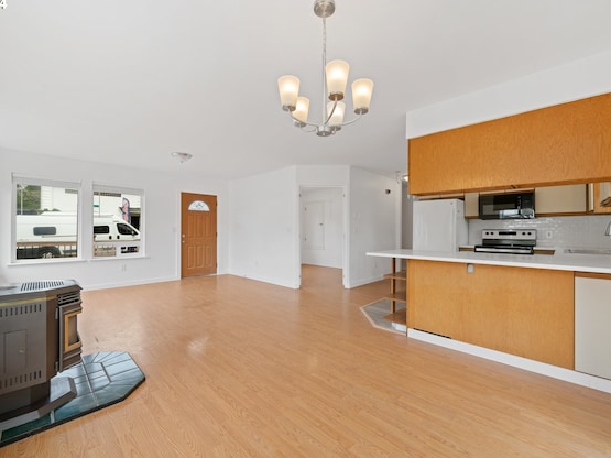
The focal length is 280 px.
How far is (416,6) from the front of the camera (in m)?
1.64

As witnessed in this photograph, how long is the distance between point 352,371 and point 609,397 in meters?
1.83

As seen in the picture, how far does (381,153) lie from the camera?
484 cm

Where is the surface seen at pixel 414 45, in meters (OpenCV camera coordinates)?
(0.79, -1.33, 1.99)

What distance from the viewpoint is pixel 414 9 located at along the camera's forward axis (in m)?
1.66

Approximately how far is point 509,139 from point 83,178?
265 inches

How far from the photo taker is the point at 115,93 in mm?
2709

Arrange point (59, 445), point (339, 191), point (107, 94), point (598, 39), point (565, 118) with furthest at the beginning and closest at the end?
point (339, 191) → point (107, 94) → point (565, 118) → point (598, 39) → point (59, 445)

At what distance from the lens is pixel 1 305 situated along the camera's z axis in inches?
66.3

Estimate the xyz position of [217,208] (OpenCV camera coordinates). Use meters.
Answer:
(-2.29, -0.53, 7.27)

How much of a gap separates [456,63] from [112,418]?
3.58m

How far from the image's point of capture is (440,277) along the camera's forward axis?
2917 millimetres

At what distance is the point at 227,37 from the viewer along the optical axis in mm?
1920

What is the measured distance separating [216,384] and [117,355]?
1.18 metres

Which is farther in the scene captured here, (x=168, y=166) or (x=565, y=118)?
(x=168, y=166)

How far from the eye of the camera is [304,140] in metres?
4.07

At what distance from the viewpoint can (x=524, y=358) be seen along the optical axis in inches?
93.8

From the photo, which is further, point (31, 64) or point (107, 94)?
point (107, 94)

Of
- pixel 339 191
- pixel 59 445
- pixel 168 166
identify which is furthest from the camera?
pixel 339 191

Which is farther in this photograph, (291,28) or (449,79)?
(449,79)

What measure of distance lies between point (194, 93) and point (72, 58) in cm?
90

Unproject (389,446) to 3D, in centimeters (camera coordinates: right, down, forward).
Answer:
(47, 122, 154)

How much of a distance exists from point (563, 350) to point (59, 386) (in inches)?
153
